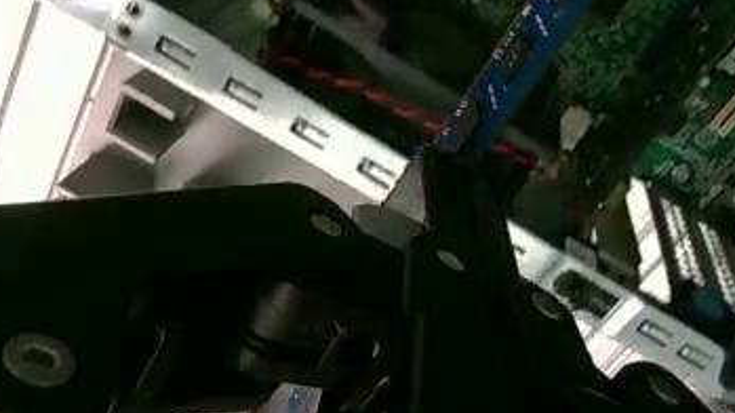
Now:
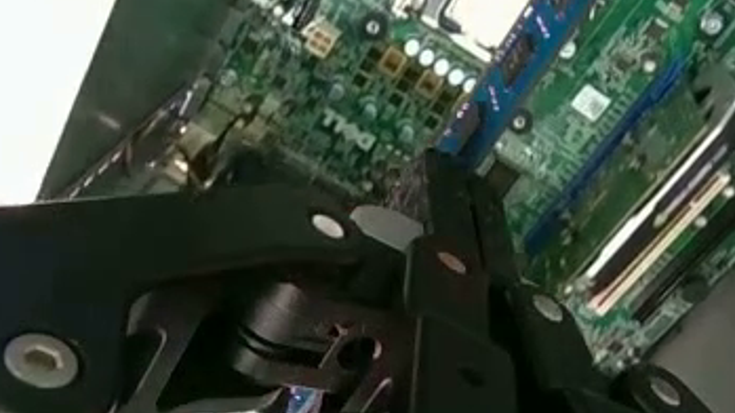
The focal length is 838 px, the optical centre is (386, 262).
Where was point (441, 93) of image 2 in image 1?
out of view
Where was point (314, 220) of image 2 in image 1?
on the gripper
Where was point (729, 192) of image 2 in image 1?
out of view
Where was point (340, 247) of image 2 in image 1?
on the gripper
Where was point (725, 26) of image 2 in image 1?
out of view
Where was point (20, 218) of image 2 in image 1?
on the gripper
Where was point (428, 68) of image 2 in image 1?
out of view
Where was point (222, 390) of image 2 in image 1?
on the gripper
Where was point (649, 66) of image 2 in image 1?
out of view
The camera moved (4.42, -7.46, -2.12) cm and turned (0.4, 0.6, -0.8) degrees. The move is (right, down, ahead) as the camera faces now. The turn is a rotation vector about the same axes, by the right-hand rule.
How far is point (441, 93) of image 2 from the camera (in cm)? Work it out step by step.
Same point in image 1: out of view, so can't triangulate
Estimated depth ≈ 36.0 cm
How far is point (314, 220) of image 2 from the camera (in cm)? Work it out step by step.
Same point in image 1: it moves with the camera, so can't triangulate
Estimated depth ≈ 12.1 cm
